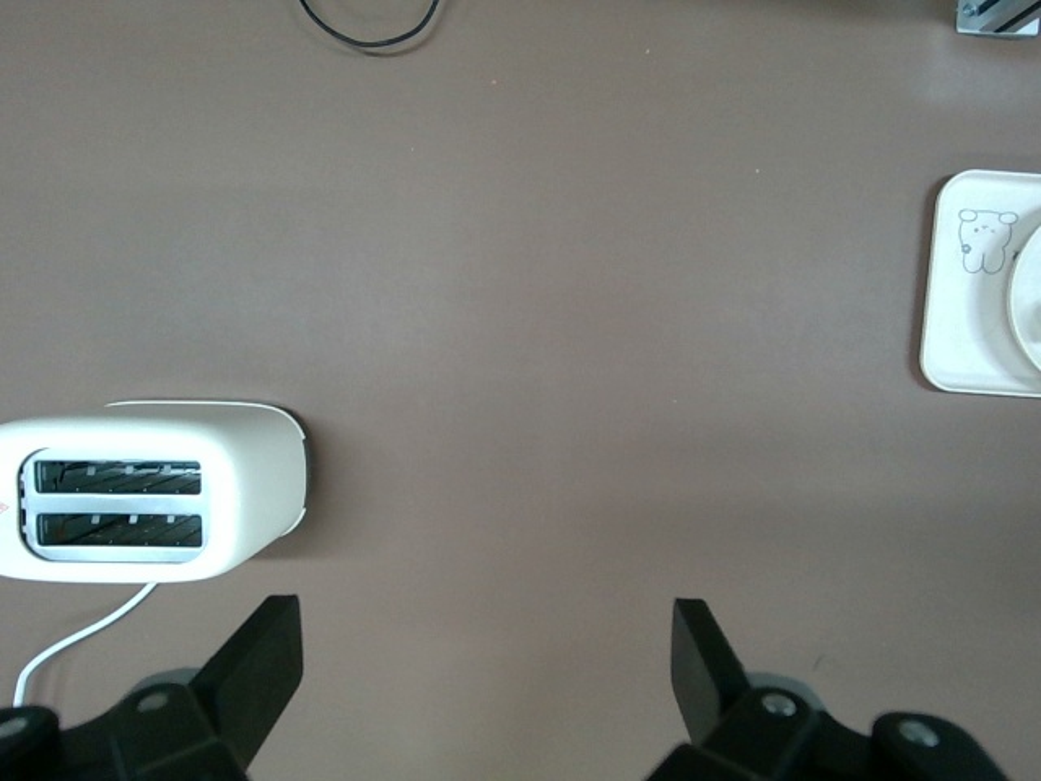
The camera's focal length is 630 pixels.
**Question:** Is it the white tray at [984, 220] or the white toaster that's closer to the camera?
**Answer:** the white toaster

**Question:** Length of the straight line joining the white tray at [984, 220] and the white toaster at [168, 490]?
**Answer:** 808 millimetres

